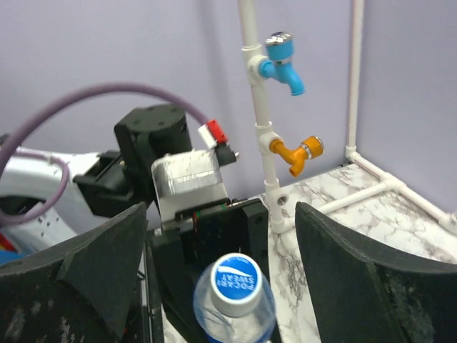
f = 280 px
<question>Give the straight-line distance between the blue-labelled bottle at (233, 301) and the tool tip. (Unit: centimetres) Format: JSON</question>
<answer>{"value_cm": 5.2}</answer>
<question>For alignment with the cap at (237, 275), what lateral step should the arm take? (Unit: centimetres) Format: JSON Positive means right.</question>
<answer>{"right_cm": 1.0}</answer>
